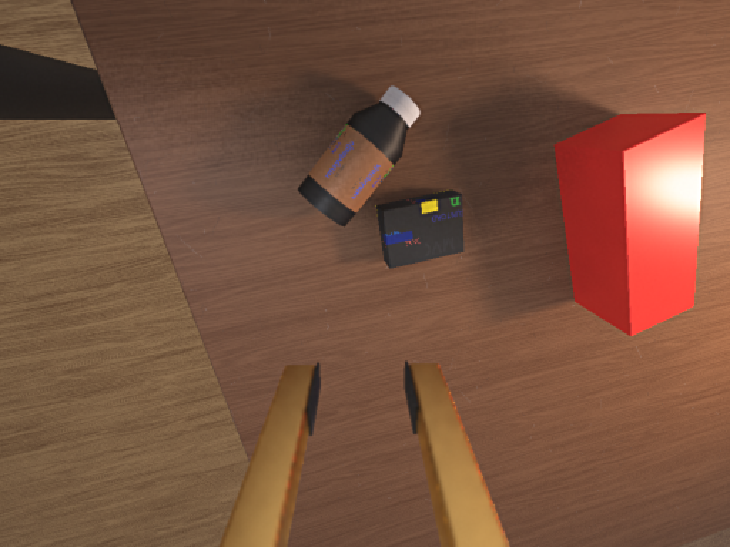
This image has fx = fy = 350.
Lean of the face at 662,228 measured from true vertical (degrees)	90
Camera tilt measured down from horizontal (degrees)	64
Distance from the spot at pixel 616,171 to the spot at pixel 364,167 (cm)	20.0
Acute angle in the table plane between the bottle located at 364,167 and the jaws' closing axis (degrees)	49
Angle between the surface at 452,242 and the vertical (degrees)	90
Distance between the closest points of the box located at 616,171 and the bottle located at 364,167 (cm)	14.7
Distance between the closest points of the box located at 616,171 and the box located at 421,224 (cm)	10.7
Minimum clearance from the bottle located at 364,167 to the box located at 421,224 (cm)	1.8
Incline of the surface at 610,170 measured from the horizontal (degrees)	90
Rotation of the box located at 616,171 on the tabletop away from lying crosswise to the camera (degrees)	68
